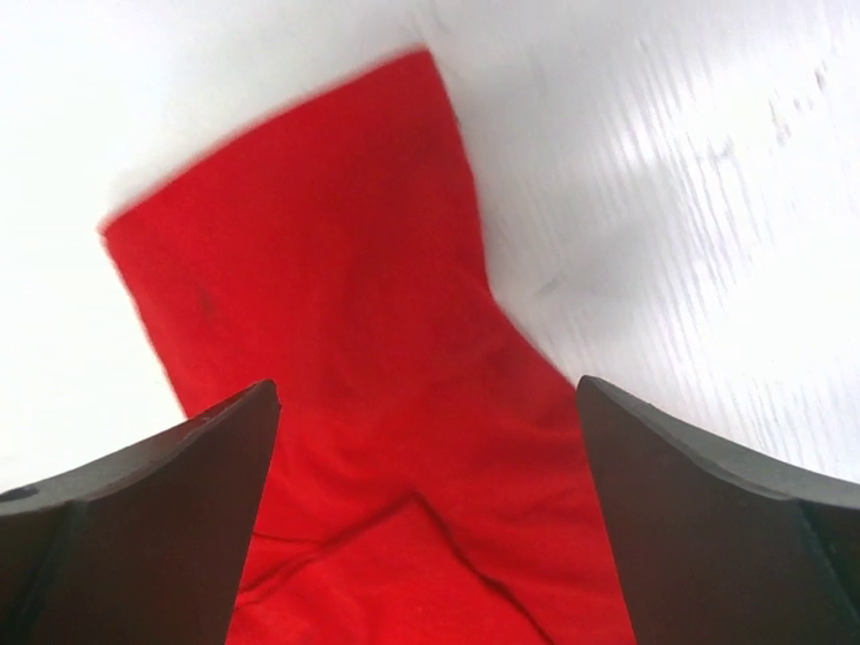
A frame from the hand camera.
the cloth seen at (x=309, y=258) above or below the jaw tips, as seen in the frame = above
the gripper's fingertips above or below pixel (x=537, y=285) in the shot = below
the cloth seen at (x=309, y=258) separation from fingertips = 0.080 metres
